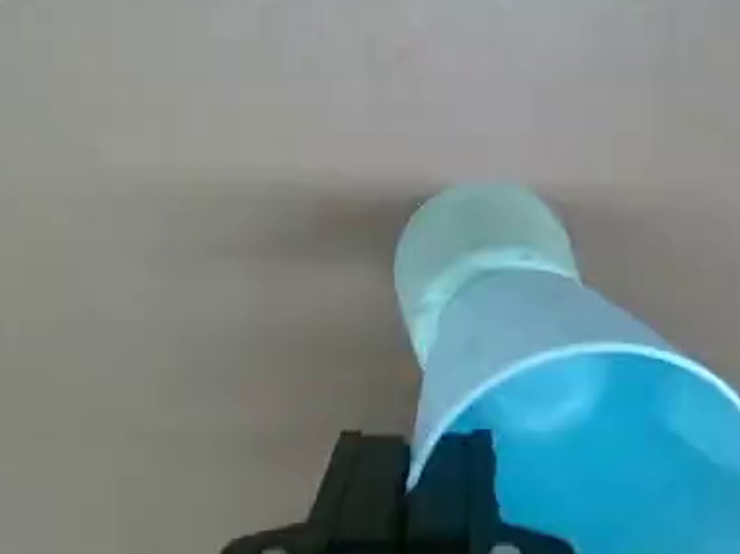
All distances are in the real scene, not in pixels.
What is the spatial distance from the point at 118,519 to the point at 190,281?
0.12m

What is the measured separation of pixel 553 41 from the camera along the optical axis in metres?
0.29

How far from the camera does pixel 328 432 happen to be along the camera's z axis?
1.104ft

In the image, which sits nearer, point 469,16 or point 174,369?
point 469,16

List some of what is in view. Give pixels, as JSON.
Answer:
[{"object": "blue IKEA cup", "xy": [604, 432]}]

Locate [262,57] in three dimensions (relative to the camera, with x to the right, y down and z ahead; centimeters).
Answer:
(-4.1, -8.6, 29.7)

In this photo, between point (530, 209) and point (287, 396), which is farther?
point (287, 396)

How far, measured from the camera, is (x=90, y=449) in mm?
346

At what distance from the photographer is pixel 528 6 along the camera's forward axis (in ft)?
0.93

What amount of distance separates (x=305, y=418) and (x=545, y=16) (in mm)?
195

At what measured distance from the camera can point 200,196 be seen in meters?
0.31

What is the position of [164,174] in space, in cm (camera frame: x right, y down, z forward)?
(-8.1, -4.2, 31.2)

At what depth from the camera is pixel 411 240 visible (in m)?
0.30

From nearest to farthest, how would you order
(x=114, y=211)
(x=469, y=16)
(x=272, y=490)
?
(x=469, y=16), (x=114, y=211), (x=272, y=490)

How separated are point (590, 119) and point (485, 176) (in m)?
0.05

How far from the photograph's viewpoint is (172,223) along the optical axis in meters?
0.32

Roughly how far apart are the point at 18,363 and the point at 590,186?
0.821 feet

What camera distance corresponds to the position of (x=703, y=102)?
0.29m
